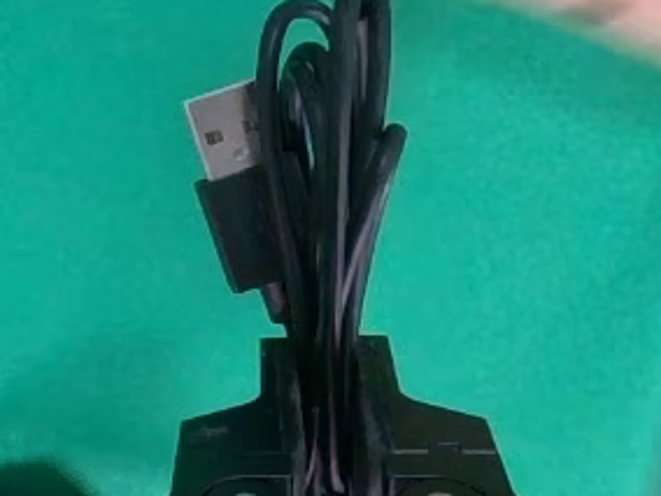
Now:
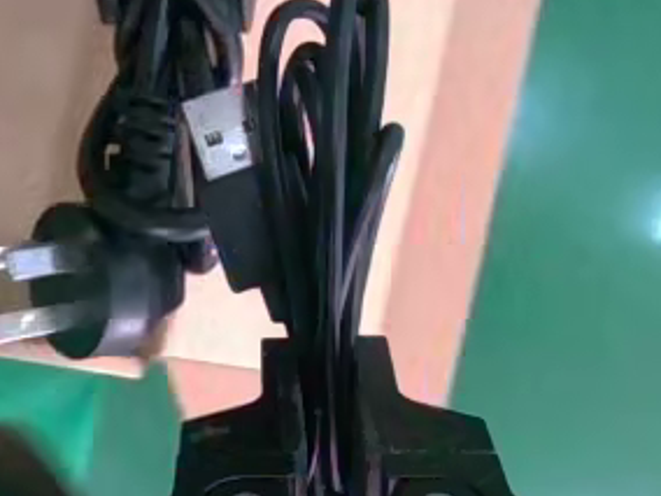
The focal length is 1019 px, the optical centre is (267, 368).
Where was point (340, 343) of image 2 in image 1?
on the gripper
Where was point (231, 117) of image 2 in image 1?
moved
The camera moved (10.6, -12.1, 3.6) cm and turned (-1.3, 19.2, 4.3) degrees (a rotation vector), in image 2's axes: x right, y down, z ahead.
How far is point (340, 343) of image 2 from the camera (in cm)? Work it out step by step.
In image 1: it moves with the camera, so can't triangulate
Depth by eye ≈ 14.9 cm
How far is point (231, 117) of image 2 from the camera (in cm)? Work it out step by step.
In image 1: it moved, so can't triangulate
Depth by eye ≈ 15.1 cm
